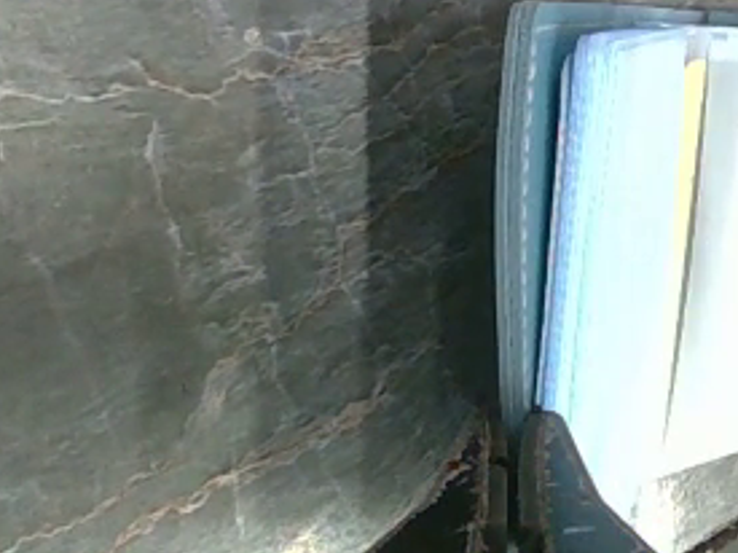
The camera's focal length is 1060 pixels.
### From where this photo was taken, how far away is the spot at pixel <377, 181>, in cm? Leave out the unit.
16.5

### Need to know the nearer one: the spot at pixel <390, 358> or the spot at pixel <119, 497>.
spot at pixel <119, 497>

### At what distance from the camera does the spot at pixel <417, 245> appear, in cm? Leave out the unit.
17.4

